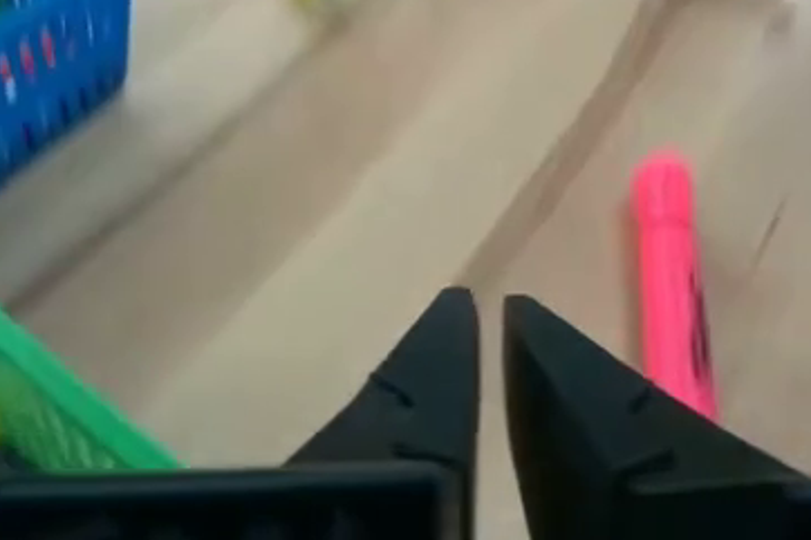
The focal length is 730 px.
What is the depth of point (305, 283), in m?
0.209
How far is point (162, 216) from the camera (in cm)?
21.8
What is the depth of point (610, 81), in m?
0.279
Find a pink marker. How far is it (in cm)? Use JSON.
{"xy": [675, 312], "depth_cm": 20.7}
